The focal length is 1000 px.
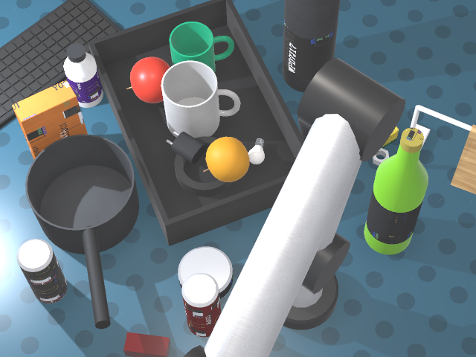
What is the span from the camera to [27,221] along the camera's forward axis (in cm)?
162.8

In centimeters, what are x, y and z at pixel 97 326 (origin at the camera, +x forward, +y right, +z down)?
(141.9, -20.1, 21.1)

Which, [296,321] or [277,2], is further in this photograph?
[277,2]

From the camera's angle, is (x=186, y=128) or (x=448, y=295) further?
(x=186, y=128)

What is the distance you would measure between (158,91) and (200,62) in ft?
0.287

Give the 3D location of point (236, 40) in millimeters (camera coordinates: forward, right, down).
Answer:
(1783, -3, -247)

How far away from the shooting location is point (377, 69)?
5.763 ft

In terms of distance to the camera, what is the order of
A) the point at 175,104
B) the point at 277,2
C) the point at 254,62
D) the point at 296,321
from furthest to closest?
the point at 277,2 → the point at 254,62 → the point at 175,104 → the point at 296,321

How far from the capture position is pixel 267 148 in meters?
1.681

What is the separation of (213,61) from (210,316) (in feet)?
1.591

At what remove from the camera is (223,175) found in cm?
157.7

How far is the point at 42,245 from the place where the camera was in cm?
145.9

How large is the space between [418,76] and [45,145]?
2.145ft

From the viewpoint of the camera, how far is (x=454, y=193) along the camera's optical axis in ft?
5.367

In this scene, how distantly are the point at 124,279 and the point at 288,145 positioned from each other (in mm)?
357

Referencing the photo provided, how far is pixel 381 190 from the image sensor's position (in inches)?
56.30

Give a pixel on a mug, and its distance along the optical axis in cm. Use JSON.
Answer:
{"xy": [193, 91], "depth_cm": 171.1}

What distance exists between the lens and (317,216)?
1.116 meters
